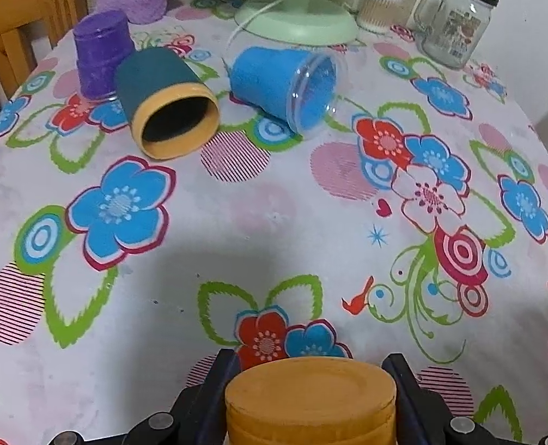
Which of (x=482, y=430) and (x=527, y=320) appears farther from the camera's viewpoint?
(x=527, y=320)

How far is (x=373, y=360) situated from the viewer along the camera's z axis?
0.182 metres

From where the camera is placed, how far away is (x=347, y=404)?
8.1 cm

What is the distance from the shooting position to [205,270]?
205 millimetres

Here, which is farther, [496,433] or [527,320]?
[527,320]

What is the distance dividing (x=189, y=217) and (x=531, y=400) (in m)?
0.288

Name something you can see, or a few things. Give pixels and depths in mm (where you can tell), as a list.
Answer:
- teal cup [165, 106]
- blue cup [285, 84]: 236 mm
- purple cup [103, 52]: 252 mm
- small swab holder [378, 8]: 416 mm

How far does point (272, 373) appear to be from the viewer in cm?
10.2

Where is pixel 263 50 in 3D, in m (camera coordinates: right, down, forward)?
(-0.012, -0.147, 0.259)

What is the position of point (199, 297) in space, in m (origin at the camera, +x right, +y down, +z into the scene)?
(-0.046, 0.044, 0.195)

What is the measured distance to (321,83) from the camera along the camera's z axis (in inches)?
11.29

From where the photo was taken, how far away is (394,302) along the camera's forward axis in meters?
0.205

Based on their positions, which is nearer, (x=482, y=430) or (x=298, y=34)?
(x=482, y=430)

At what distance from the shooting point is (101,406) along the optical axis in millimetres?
152

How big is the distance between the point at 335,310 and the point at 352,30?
0.399 m

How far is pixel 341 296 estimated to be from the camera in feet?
0.668

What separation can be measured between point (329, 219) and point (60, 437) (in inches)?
8.16

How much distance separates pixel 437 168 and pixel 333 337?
192mm
